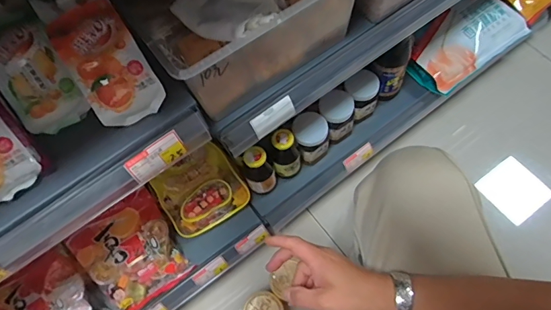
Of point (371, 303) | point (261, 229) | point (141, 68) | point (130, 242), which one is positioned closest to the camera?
point (371, 303)

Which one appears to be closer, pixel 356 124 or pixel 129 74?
pixel 129 74

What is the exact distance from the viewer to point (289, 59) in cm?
59.4

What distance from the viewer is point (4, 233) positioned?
1.535 ft

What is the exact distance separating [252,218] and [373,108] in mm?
363

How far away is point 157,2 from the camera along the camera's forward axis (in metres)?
0.54

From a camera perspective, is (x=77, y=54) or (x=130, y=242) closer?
(x=77, y=54)

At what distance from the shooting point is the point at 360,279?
437mm

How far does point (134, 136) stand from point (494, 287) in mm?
455

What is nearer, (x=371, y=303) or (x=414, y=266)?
(x=371, y=303)

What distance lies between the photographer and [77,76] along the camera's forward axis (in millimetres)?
458

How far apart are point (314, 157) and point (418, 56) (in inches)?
13.94

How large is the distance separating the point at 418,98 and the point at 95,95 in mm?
710

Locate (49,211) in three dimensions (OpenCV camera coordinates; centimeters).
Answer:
(-27.3, 6.8, 49.1)

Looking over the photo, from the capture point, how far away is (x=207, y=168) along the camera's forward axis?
79.2 cm

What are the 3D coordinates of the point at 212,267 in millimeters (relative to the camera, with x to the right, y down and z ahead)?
(-128, 231, 825)

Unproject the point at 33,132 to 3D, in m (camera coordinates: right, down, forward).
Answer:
(-0.287, -0.026, 0.483)

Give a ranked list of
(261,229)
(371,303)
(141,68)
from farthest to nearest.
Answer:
(261,229) > (141,68) > (371,303)

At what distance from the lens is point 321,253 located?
0.45m

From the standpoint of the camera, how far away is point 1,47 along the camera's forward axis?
0.47m

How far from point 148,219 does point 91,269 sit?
0.442ft

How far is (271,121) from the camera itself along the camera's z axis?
0.63 metres

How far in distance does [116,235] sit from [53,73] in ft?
1.23
